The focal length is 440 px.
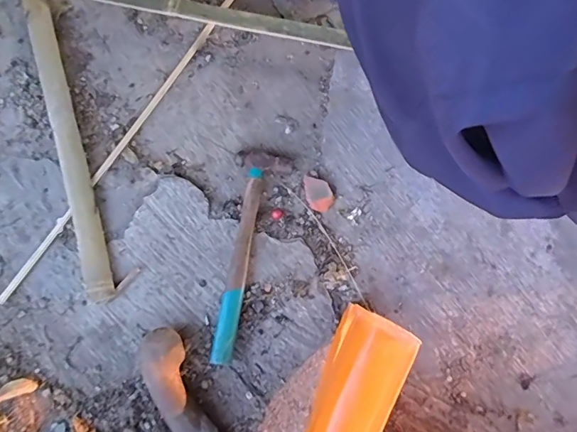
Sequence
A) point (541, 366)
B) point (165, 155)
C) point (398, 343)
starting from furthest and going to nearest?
point (165, 155), point (541, 366), point (398, 343)

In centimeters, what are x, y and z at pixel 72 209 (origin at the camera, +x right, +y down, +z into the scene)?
(-29.5, -0.9, 59.4)

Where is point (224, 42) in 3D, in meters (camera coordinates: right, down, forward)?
(-0.096, -0.262, 0.660)

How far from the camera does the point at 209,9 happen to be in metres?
0.639

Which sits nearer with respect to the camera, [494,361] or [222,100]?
[494,361]

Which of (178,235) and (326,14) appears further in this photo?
(326,14)

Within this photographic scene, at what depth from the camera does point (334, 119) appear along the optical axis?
630mm

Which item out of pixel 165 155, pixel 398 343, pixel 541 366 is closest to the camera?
pixel 398 343

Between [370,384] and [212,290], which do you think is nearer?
[370,384]

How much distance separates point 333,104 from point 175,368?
417 mm

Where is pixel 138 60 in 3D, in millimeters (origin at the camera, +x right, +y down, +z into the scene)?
(-227, -236, 659)

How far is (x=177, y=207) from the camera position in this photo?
59.9cm

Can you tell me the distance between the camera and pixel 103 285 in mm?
572

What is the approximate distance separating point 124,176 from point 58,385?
28.7 centimetres

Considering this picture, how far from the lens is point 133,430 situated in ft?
1.755

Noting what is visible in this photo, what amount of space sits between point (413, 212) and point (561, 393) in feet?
0.898

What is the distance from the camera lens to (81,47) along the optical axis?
66.8 cm

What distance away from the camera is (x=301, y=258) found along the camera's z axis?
23.18 inches

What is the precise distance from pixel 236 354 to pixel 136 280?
6.60 inches

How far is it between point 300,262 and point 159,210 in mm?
207

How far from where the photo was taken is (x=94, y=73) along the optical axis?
657 mm

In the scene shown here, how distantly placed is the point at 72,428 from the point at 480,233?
1.864 feet

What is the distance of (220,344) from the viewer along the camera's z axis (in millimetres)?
548
